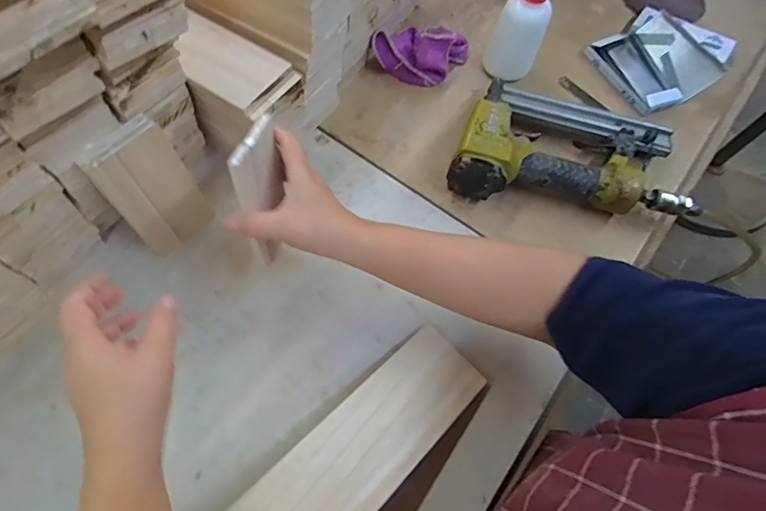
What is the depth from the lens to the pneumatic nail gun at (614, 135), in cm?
51.3
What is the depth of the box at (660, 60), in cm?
59.5
